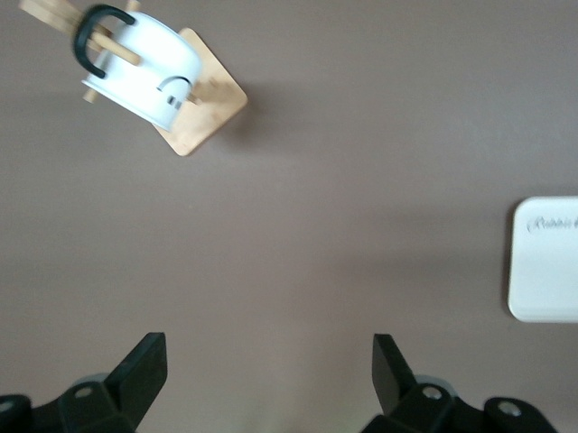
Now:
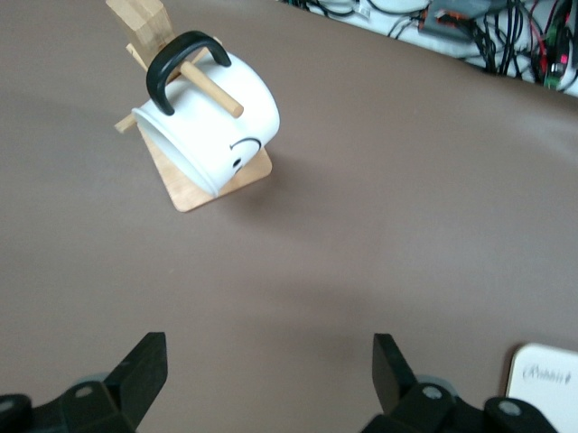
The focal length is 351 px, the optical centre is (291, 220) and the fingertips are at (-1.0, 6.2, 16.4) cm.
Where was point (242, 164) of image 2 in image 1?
[179, 100]
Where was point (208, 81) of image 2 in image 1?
[112, 43]
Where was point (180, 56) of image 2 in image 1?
[87, 30]
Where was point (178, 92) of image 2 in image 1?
[106, 58]
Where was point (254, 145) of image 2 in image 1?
[181, 82]
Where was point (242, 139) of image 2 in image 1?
[164, 80]
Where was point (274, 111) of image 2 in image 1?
[186, 49]
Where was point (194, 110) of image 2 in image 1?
[121, 69]
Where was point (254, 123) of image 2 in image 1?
[170, 64]
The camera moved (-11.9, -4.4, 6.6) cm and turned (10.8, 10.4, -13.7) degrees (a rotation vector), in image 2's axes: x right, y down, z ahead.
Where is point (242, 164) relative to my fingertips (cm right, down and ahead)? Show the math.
Same point in image 1: (179, 100)
Lens distortion: small
With the camera's turn undone = (179, 100) rotated by (-10.8, -10.4, 13.7) degrees = (138, 134)
Parallax in x = 138 − 242 = -104 px
Pixels from centre = 138 − 291 = -153 px
Depth = (focal length × move right − pixels from centre × move ahead) ÷ parallax = (351 × (-11.9) − (-153) × 6.6) ÷ (-104) = (-4176.9 − (-1009.8)) ÷ (-104) = -3167.1 ÷ (-104) = 30.5 cm
Right of the camera = (x − centre x) × depth ÷ focal length = (242 − 291) × 30.5 ÷ 351 = -4.3 cm
Down from the camera = (y − centre y) × depth ÷ focal length = (164 − 220) × 30.5 ÷ 351 = -4.9 cm
Offset = (right, down, depth) − fingertips = (-4.3, -4.9, 30.5) − (-1.0, 6.2, 16.4) = (-3.3, -11.1, 14.1) cm
Is that point where the fingertips would close? no
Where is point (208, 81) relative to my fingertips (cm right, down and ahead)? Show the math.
Same point in image 1: (112, 43)
Lens distortion: small
With the camera's turn undone = (112, 43) rotated by (-10.8, -10.4, 13.7) degrees = (86, 62)
Parallax in x = 86 − 208 = -122 px
Pixels from centre = 86 − 291 = -205 px
Depth = (focal length × move right − pixels from centre × move ahead) ÷ parallax = (351 × (-11.9) − (-205) × 6.6) ÷ (-122) = (-4176.9 − (-1353)) ÷ (-122) = -2823.9 ÷ (-122) = 23.1 cm
Right of the camera = (x − centre x) × depth ÷ focal length = (208 − 291) × 23.1 ÷ 351 = -5.5 cm
Down from the camera = (y − centre y) × depth ÷ focal length = (81 − 220) × 23.1 ÷ 351 = -9.1 cm
Offset = (right, down, depth) − fingertips = (-5.5, -9.1, 23.1) − (-1.0, 6.2, 16.4) = (-4.5, -15.3, 6.7) cm
Is that point where the fingertips would close? no
